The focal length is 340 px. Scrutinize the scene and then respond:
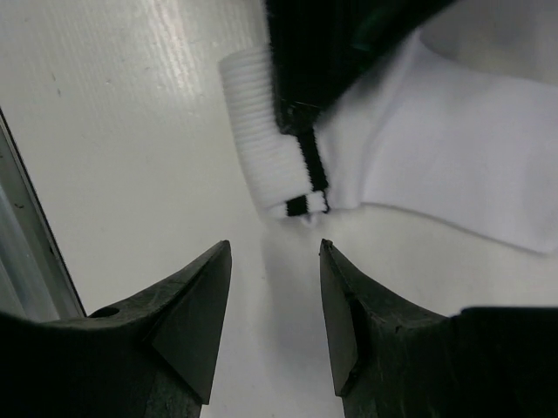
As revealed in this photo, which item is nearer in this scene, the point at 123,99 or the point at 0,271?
the point at 123,99

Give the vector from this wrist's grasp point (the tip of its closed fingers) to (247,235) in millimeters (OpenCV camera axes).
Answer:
(-17, -2, 47)

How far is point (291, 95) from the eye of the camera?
151mm

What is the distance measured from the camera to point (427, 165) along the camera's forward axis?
186mm

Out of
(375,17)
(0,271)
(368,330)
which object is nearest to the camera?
(368,330)

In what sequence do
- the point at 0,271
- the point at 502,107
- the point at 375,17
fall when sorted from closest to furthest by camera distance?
the point at 375,17
the point at 502,107
the point at 0,271

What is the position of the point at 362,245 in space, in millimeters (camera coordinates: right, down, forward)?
(43, 22, 196)

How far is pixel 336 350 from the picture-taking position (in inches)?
3.92

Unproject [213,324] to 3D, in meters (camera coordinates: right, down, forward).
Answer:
(-0.025, 0.040, 0.117)

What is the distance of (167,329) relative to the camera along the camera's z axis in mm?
74

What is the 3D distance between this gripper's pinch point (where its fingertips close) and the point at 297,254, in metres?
0.051

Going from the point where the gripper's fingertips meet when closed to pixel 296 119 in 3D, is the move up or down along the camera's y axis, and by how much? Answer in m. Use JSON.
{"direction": "up", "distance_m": 0.059}

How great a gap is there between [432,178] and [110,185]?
0.179 meters

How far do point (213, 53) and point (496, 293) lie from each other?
0.209m

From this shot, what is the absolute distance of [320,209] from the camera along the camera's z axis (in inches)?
6.92

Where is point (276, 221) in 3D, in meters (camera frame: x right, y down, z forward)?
(-0.005, 0.008, 0.194)

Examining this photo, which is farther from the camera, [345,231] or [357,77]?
[345,231]

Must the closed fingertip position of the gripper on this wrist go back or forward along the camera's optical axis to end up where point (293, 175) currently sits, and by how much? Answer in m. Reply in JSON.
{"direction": "forward", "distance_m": 0.023}

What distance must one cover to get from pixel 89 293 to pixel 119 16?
0.156 meters

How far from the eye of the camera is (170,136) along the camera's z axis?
0.606ft

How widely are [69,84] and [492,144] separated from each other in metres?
0.228

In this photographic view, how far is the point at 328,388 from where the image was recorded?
217mm

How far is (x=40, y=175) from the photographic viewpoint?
0.624 ft

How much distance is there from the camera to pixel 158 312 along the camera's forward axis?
0.247ft

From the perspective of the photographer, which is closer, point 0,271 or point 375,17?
point 375,17

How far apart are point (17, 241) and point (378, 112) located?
0.715 ft

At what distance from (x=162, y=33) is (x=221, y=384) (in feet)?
0.682
